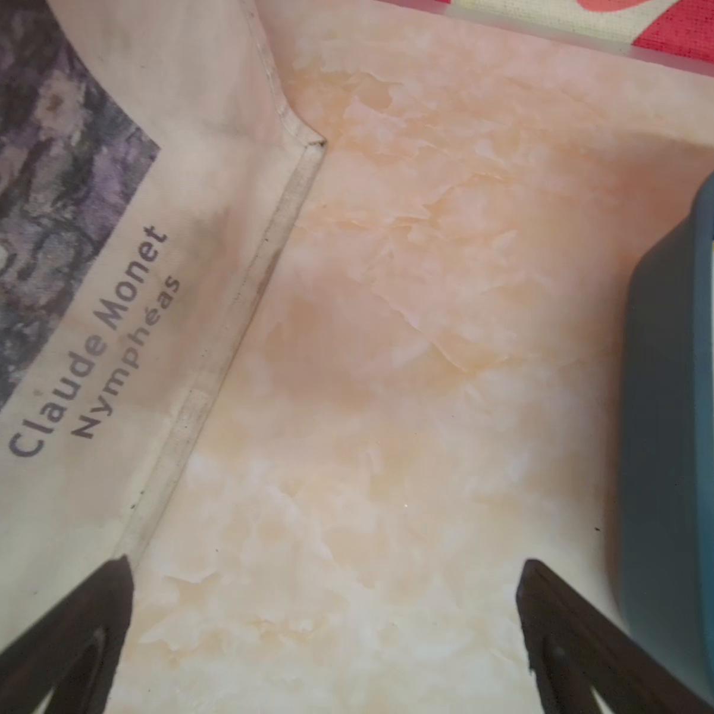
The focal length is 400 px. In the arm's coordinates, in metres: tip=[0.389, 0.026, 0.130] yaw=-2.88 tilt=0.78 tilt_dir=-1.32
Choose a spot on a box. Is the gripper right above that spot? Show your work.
Box: pixel (669, 371)
Where the gripper would land: (324, 528)
Error right in the picture ≈ 0.152 m
Error up in the picture ≈ 0.064 m
Picture right, in the arm's axes = (cos(yaw), sin(yaw)) = (cos(-2.88), sin(-2.88)) = (-0.966, -0.259)
Picture up, in the arm's axes = (-sin(yaw), cos(yaw)) = (0.259, -0.966)
Move = error right × picture right + error up × picture up = 0.152 × (-0.966, -0.259) + 0.064 × (0.259, -0.966) = (-0.130, -0.101) m
Goal = tip + move = (0.389, 0.026) + (-0.130, -0.101) = (0.259, -0.075) m
Distance to move = √((-0.130)² + (-0.101)²) = 0.165 m
Lined up (within 0.02 m)? 0.165 ≥ 0.02, so no
